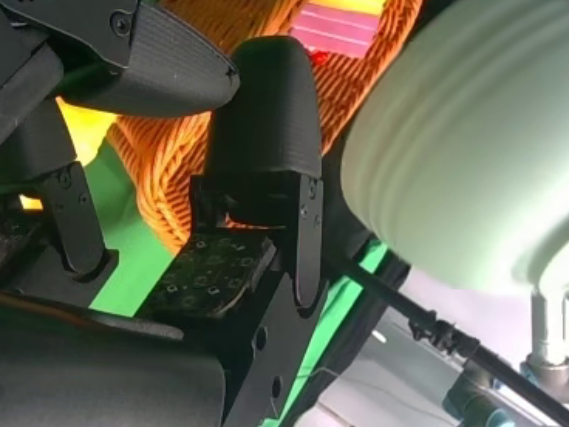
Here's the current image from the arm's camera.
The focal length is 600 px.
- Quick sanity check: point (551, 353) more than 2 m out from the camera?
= no
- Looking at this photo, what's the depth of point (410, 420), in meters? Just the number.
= 1.870
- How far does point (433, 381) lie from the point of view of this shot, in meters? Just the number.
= 1.712
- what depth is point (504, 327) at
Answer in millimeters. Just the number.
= 1985
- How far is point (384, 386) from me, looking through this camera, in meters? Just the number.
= 1.835
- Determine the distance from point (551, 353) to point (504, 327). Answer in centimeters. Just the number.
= 33.3
